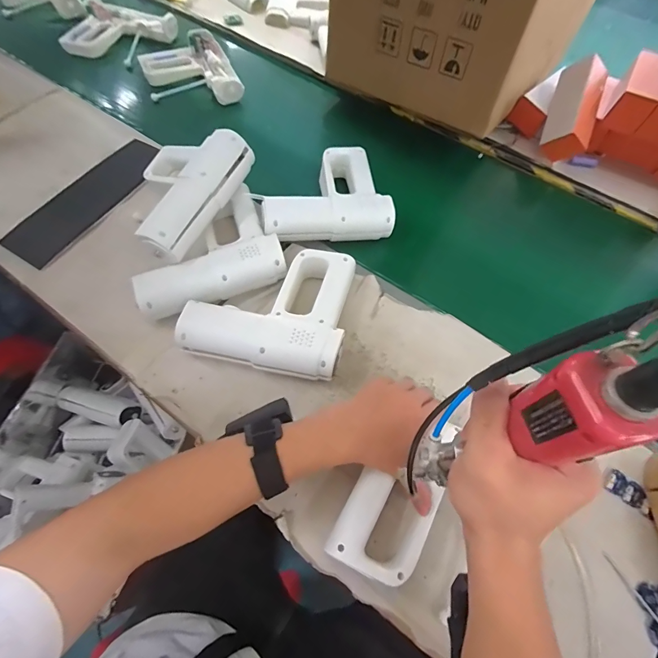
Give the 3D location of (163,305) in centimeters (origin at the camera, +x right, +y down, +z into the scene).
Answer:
(-22.6, -3.3, 50.6)

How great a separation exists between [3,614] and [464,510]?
0.295 meters

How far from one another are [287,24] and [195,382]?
96.5 centimetres

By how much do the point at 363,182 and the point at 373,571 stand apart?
21.81 inches

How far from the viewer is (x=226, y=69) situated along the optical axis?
808 millimetres

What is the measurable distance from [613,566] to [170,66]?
1148 millimetres

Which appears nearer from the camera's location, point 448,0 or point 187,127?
point 448,0

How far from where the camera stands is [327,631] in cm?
52.2

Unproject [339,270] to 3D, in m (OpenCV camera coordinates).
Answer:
(0.014, -0.082, 0.513)

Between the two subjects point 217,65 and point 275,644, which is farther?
point 217,65

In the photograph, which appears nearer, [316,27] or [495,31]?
[495,31]

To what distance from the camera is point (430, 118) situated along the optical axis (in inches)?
28.65

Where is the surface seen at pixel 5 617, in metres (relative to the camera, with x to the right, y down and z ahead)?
(-0.202, 0.180, 0.231)

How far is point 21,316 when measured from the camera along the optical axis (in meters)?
0.759

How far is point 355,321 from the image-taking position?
534 millimetres

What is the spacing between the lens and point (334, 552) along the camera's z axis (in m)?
0.365

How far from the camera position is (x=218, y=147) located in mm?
522

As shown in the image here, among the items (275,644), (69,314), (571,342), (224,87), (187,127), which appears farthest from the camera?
(187,127)

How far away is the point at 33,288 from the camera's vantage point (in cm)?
55.8

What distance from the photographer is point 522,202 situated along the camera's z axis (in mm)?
826

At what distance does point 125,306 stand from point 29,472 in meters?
0.570

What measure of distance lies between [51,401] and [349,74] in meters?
0.984

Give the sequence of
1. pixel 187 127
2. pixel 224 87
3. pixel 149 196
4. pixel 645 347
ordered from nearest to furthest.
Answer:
1. pixel 645 347
2. pixel 149 196
3. pixel 224 87
4. pixel 187 127
